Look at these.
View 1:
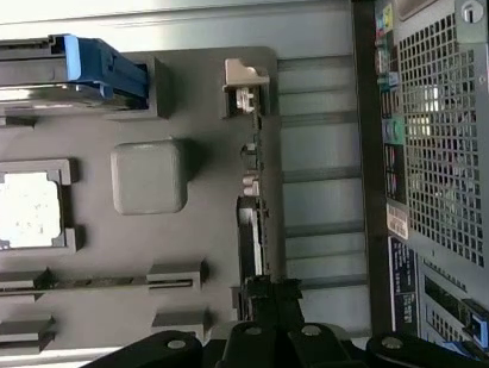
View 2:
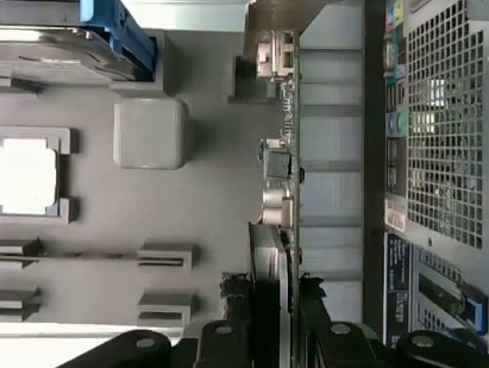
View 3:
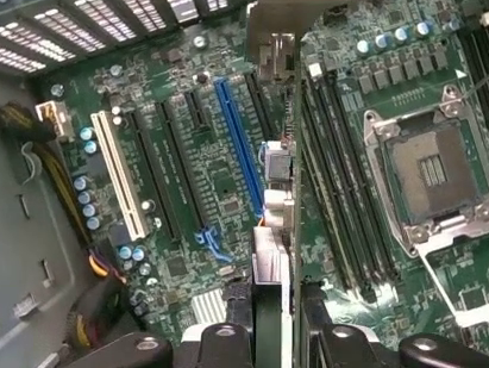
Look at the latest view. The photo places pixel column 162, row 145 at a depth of 311 mm.
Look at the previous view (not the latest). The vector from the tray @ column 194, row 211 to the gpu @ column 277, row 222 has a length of 179 mm.
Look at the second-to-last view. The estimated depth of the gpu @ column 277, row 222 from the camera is 158 mm.
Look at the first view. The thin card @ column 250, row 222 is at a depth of 259 mm.
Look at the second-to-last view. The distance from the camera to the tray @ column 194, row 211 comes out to 330 mm.
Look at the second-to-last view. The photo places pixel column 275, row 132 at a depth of 327 mm.
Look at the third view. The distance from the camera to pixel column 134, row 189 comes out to 309 mm.
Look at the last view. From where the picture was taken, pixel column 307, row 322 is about 126 mm away.
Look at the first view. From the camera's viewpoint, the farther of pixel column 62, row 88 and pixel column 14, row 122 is pixel column 14, row 122.
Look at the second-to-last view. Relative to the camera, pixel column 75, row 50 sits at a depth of 192 mm.
